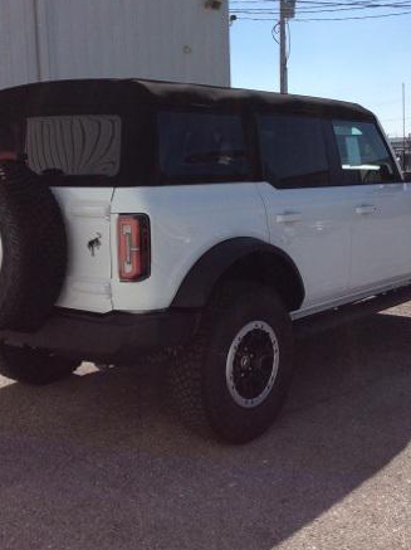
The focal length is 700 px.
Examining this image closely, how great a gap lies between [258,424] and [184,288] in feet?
3.14

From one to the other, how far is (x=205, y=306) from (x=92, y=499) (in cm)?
108

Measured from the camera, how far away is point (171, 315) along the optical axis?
3.47 metres

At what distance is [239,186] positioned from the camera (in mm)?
3911

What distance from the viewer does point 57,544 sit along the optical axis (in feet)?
9.61

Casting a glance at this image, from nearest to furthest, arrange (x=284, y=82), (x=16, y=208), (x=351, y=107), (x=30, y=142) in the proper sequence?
1. (x=16, y=208)
2. (x=30, y=142)
3. (x=351, y=107)
4. (x=284, y=82)

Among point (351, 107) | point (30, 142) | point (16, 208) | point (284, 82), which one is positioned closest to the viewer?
point (16, 208)

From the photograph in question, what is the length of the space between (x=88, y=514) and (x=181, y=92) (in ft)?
7.08

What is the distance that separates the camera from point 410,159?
222 inches

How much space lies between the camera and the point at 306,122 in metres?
4.58

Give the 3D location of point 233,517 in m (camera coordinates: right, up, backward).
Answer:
(0.12, -1.05, -3.11)

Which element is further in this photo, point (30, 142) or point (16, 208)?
point (30, 142)

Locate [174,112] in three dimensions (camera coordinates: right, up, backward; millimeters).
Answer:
(-169, 868, -3685)

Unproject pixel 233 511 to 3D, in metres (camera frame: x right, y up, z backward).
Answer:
(0.12, -1.04, -3.17)

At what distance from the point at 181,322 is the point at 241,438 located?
797 mm

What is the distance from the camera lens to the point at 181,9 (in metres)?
12.9

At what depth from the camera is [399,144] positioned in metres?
48.4

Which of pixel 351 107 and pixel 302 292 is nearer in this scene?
pixel 302 292

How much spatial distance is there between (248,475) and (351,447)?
2.08ft

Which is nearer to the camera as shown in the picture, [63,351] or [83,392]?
[63,351]

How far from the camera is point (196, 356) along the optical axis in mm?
3643

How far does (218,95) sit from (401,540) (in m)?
2.48

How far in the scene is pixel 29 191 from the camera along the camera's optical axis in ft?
11.3
